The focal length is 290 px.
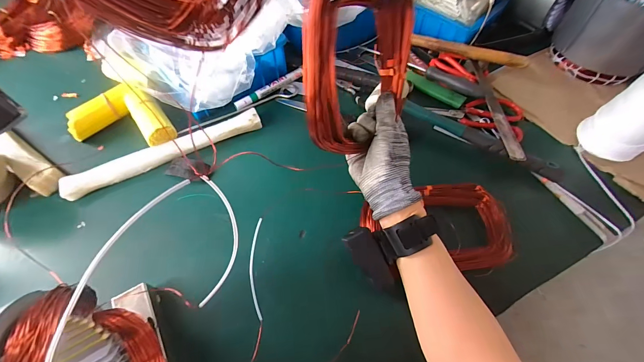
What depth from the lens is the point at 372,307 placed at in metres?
0.33

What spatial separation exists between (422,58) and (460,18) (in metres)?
0.09

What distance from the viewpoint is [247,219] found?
0.41 metres

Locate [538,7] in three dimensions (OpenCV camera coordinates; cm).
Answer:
(37.4, -29.9, 50.7)

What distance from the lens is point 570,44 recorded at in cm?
48.1

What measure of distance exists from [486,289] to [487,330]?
8.2 centimetres

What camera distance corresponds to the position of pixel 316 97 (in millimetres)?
301

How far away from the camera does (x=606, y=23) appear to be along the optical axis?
0.43 meters

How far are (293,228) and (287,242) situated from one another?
22 millimetres

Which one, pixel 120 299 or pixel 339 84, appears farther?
pixel 339 84

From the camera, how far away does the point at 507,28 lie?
0.56 metres

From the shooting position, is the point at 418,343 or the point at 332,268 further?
the point at 332,268

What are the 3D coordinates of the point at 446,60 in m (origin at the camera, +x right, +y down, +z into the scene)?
(0.224, -0.216, 0.527)

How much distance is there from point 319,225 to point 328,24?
0.24 m

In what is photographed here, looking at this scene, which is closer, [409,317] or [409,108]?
[409,317]

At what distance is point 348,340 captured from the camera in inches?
12.65

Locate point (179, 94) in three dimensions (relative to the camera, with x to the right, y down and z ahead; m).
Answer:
(-0.182, -0.110, 0.373)

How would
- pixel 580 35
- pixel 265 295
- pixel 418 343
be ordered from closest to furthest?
pixel 418 343
pixel 265 295
pixel 580 35

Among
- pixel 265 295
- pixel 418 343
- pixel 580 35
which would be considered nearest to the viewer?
pixel 418 343

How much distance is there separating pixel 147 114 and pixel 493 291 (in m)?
0.54

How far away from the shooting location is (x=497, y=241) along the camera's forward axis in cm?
35.1

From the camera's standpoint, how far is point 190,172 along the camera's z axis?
1.431 ft

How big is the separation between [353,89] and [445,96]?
154 mm
